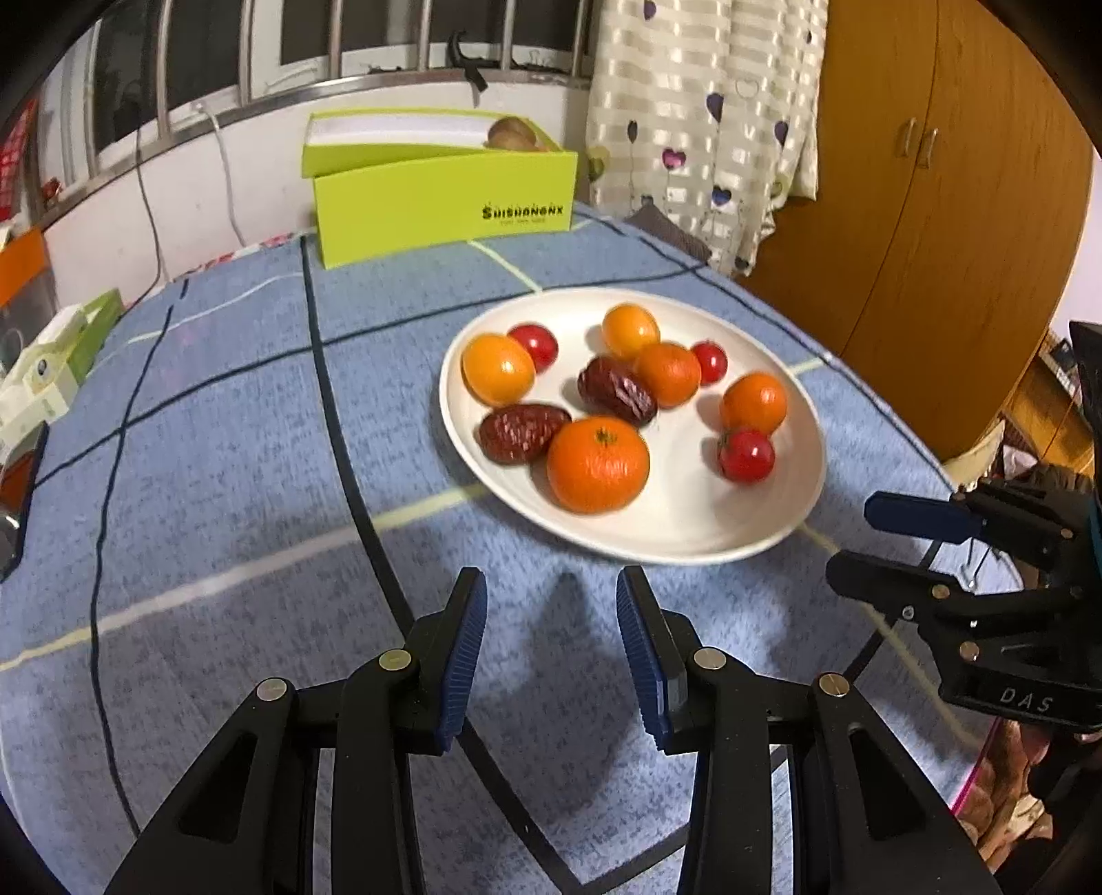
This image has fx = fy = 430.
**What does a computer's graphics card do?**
It processes and renders images for display on a screen.

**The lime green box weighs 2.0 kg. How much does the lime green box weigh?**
2.0 kg

**depth of the date at (522, 434)
Reply in plain English.**
From the viewpoint of this photo, the date at (522, 434) is 17.3cm away.

**Before I do anything, I need to know how wide the biggest orange at (596, 465) is. Reply in plain English.**
Side to side, the width of the biggest orange at (596, 465) is about 4.0cm.

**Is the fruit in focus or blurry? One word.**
Focused

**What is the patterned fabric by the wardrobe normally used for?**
Covering a window

**Estimate depth: the white plate at (688, 542). Reply in plain English.**
From the viewpoint of this photo, the white plate at (688, 542) is 16.2cm away.

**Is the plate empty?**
No, it holds fruit.

